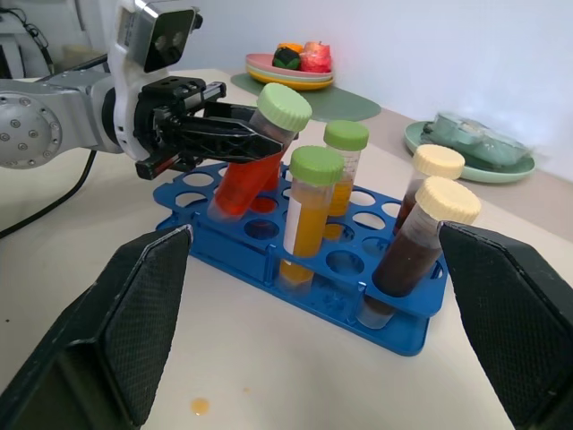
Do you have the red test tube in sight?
yes
